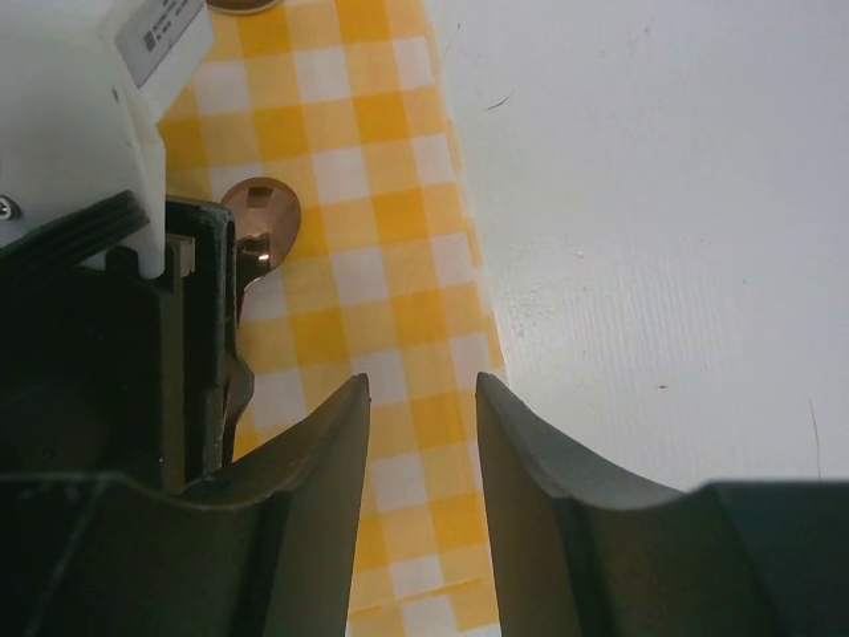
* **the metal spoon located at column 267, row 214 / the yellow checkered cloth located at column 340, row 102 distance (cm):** 7
